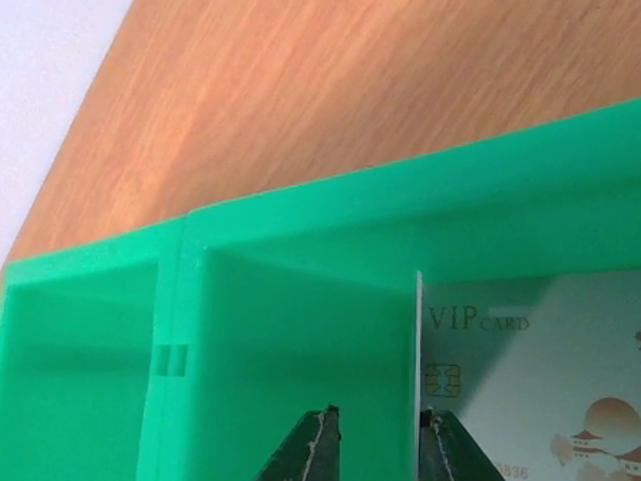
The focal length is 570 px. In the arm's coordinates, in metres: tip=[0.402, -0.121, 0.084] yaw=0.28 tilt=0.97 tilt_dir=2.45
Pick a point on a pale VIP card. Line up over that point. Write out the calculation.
Pale VIP card: pixel (605, 388)
Going straight down, the gripper lands at: (531, 433)
Error right in the image ≈ 0.019 m
Error up in the image ≈ 0.010 m
Image right, in the arm's axes = (cos(yaw), sin(yaw)) = (cos(0.28), sin(0.28)) = (0.961, 0.276)
Image up, in the arm's axes = (-sin(yaw), cos(yaw)) = (-0.276, 0.961)
Move = error right · image right + error up · image up = 0.019 · (0.961, 0.276) + 0.010 · (-0.276, 0.961) = (0.015, 0.015) m
Goal = tip + move = (0.402, -0.121) + (0.015, 0.015) = (0.417, -0.106) m
Distance to move = √(0.015² + 0.015²) = 0.021 m
Already lined up (within 0.02 m)? 0.021 ≥ 0.02, so no
